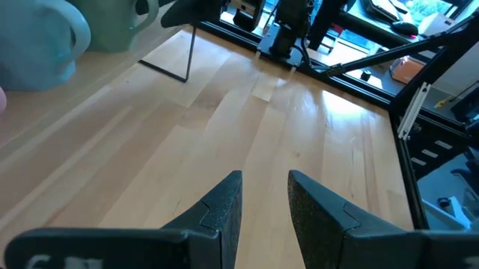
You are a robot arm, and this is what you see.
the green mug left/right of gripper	left
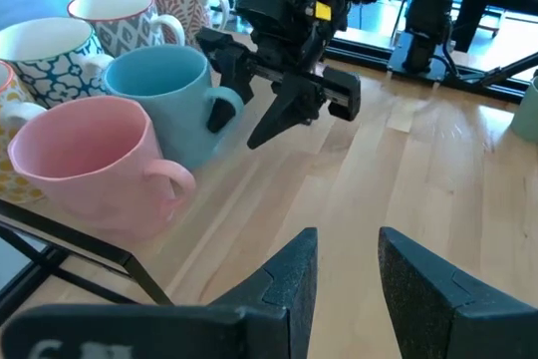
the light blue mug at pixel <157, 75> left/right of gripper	left
